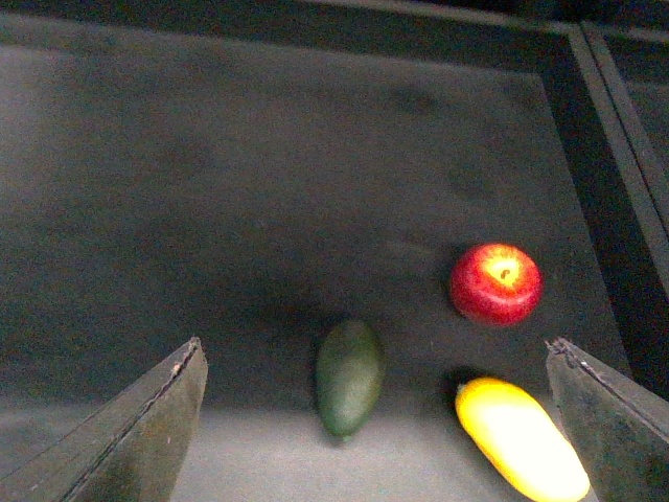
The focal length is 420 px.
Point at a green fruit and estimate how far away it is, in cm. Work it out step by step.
Location: (350, 378)
Edge pixels: (344, 439), (352, 319)
Span in the image = sqrt((352 - 344)^2 + (439 - 319)^2) = 120 px
Actual span ≈ 9.6 cm
Distance = focal length * actual span / span in the image = 420 * 9.6 / 120 = 33.6 cm
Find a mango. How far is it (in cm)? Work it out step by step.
Location: (522, 440)
Edge pixels: (493, 465), (550, 417)
Span in the image = sqrt((550 - 493)^2 + (465 - 417)^2) = 75 px
Actual span ≈ 5.9 cm
Distance = focal length * actual span / span in the image = 420 * 5.9 / 75 = 33.0 cm
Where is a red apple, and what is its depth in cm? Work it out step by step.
Location: (497, 283)
Edge pixels: (450, 284), (543, 284)
Span in the image = 543 - 450 = 93 px
Actual span ≈ 7.9 cm
Distance = focal length * actual span / span in the image = 420 * 7.9 / 93 = 35.7 cm
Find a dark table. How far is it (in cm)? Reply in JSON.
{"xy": [210, 168], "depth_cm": 46.6}
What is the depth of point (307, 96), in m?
0.532
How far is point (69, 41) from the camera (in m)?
0.534
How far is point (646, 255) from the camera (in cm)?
40.9
